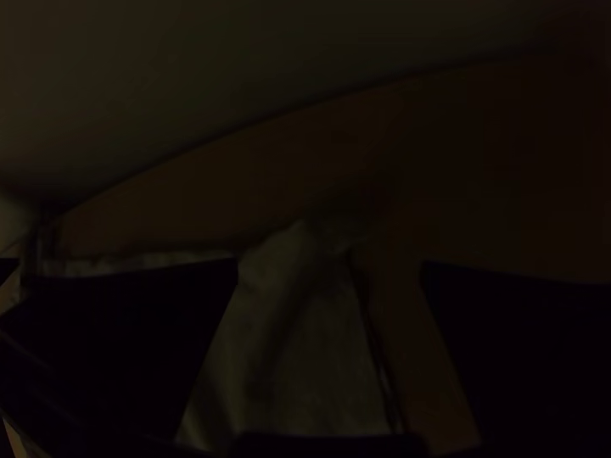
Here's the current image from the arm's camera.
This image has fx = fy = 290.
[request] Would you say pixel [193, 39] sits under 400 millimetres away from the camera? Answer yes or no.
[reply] yes
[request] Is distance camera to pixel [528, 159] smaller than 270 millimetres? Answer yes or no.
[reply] yes
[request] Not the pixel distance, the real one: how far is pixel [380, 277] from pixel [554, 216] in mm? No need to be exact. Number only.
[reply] 122
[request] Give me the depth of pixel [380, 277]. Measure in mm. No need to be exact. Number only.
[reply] 162
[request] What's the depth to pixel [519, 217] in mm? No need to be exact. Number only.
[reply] 145
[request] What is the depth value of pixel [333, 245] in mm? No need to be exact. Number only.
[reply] 177
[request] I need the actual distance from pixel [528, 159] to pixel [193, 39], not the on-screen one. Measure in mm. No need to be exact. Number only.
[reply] 261
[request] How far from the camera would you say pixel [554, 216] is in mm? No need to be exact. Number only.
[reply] 136
